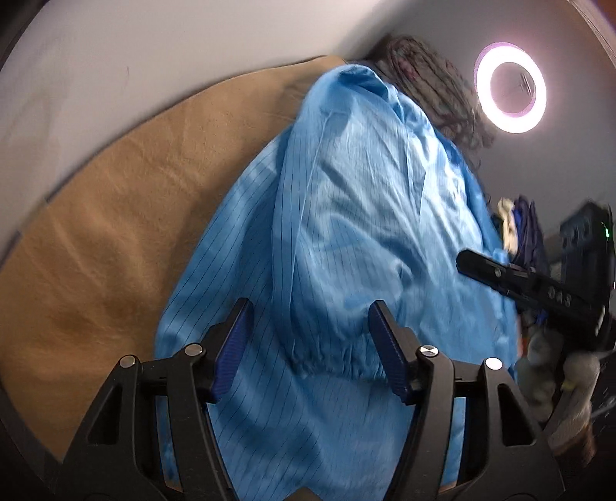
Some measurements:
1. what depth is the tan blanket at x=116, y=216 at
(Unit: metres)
0.11 metres
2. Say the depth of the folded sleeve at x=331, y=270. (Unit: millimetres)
142 millimetres
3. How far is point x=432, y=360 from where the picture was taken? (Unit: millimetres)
67 millimetres
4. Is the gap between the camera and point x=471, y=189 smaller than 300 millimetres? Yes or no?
no
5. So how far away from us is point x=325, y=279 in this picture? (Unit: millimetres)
135 millimetres
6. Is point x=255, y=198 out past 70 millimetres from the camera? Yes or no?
yes
